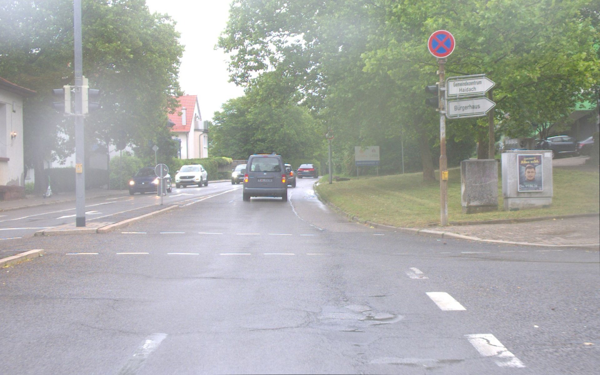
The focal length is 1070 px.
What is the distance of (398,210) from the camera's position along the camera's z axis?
94.2ft

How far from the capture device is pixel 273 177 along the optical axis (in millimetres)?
41009

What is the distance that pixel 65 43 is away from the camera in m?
54.0

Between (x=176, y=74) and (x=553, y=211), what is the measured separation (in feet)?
108

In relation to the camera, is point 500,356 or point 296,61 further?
point 296,61

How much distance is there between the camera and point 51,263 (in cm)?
1536

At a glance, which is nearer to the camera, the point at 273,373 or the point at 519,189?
the point at 273,373

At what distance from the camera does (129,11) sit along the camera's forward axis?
53.4 m

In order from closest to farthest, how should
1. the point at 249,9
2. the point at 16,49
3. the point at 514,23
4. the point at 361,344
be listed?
the point at 361,344 < the point at 514,23 < the point at 249,9 < the point at 16,49

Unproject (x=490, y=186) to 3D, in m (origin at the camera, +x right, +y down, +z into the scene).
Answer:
(4.54, 0.05, 25.25)

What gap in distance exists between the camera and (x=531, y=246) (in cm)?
1960

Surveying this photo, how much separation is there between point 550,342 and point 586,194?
2025 cm

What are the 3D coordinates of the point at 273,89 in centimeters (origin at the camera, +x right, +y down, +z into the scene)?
(-99, -383, 4379)

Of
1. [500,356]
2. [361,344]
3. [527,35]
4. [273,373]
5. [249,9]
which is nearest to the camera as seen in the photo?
[273,373]

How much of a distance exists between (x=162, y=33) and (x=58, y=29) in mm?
5294

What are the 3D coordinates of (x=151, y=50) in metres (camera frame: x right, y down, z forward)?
(-8.69, -7.85, 63.58)

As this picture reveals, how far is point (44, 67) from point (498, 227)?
3628cm

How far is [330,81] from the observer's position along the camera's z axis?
43607 mm

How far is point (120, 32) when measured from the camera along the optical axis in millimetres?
52124

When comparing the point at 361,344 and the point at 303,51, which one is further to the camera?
the point at 303,51

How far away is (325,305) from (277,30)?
33.4m

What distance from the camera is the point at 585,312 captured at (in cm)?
1062

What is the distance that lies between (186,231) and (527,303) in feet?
38.1
